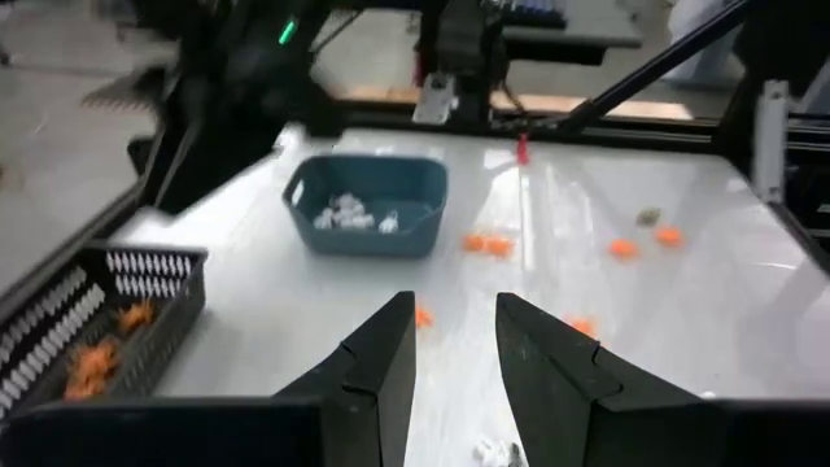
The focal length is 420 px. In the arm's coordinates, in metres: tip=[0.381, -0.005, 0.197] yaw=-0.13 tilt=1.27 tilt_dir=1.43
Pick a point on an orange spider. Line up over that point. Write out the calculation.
Orange spider: pixel (136, 317)
Going straight down, the gripper lands: below the picture
Offset right in the picture: about -0.240 m
Offset up in the picture: about 0.159 m
Picture right, in the arm's axes = (cos(yaw), sin(yaw)) = (cos(-0.13), sin(-0.13)) = (0.992, -0.130)
Picture up, in the arm's axes = (-sin(yaw), cos(yaw)) = (0.130, 0.992)
Move = offset right * picture right + offset up * picture up = -0.240 * (0.992, -0.130) + 0.159 * (0.130, 0.992) = (-0.217, 0.189) m
Goal = tip + move = (0.381, -0.005) + (-0.217, 0.189) = (0.164, 0.184) m
Distance to move = sqrt((-0.217)^2 + 0.189^2) = 0.288 m
Already lined up (within 0.02 m)? 0.288 >= 0.02, so no
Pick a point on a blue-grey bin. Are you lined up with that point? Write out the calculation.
Blue-grey bin: pixel (398, 183)
Going straight down, the gripper lands: below the picture
Offset right in the picture: about -0.029 m
Offset up in the picture: about 0.328 m
Picture right, in the arm's axes = (cos(yaw), sin(yaw)) = (cos(-0.13), sin(-0.13)) = (0.992, -0.130)
Picture up, in the arm's axes = (-sin(yaw), cos(yaw)) = (0.130, 0.992)
Move = offset right * picture right + offset up * picture up = -0.029 * (0.992, -0.130) + 0.328 * (0.130, 0.992) = (0.014, 0.329) m
Goal = tip + move = (0.381, -0.005) + (0.014, 0.329) = (0.395, 0.324) m
Distance to move = sqrt(0.014^2 + 0.329^2) = 0.329 m
Lined up (within 0.02 m)? 0.329 >= 0.02, so no
